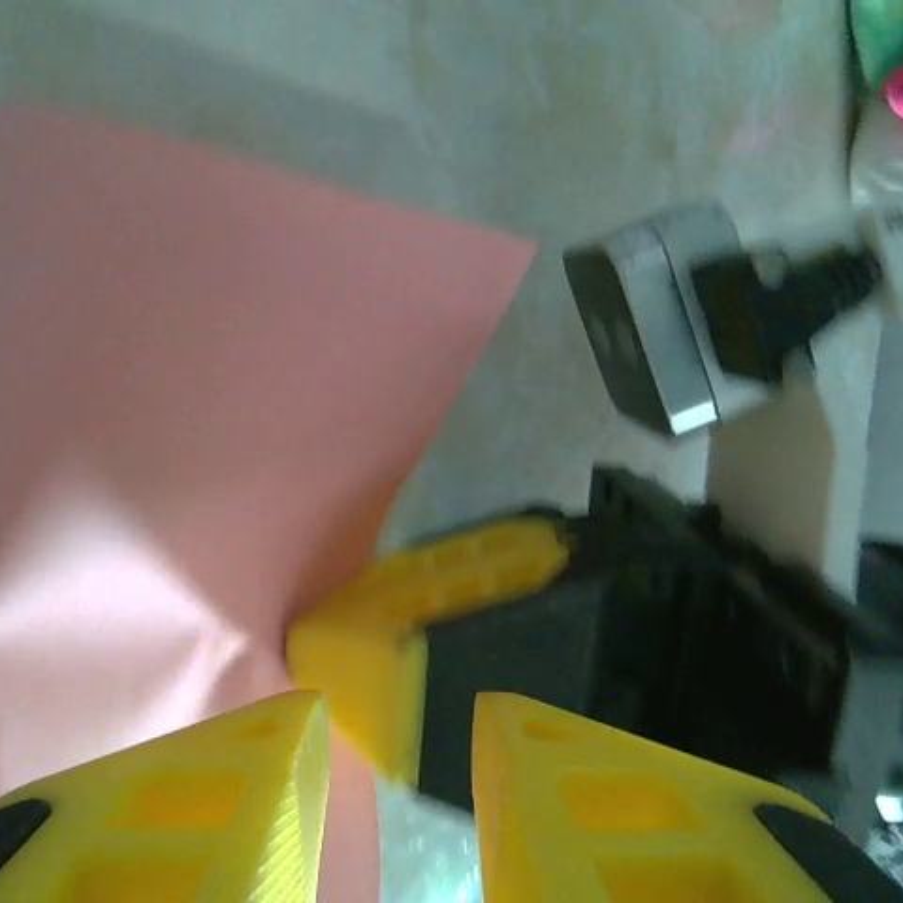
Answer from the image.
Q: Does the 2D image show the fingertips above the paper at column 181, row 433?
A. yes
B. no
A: B
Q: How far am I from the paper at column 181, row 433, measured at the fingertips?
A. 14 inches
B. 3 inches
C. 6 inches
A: B
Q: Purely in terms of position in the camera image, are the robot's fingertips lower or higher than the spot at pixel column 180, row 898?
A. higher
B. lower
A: A
